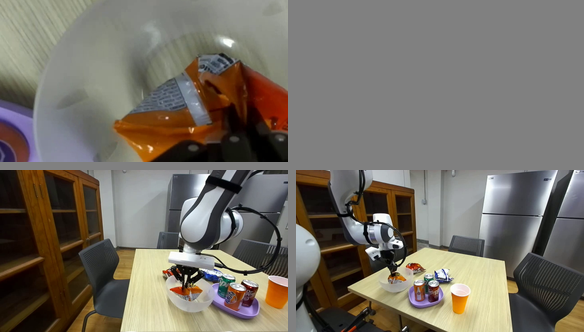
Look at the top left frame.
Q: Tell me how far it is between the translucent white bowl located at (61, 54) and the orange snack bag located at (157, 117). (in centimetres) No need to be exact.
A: It comes to 6 cm.
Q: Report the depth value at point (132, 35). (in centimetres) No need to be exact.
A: I'd say 22 cm.
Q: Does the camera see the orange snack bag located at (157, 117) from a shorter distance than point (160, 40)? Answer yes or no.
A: Yes
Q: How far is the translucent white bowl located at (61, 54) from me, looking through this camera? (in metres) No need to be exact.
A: Somewhere near 0.16 m.
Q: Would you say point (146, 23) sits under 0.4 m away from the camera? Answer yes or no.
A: Yes
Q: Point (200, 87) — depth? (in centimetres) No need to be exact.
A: Around 16 cm.
